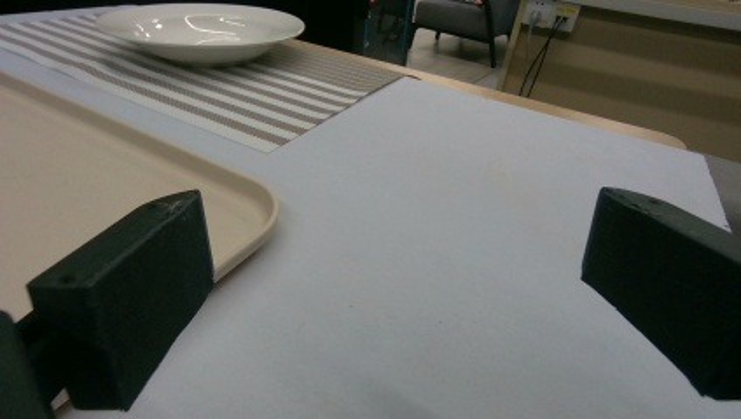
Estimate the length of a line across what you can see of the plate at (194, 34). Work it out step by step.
Actual size: about 17.4 cm
Opposite edges: (112, 34), (297, 34)
Size in pixels = 297 - 112 = 185 px
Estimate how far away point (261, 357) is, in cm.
14.6
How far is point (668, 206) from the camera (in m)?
0.078
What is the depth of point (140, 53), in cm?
41.8
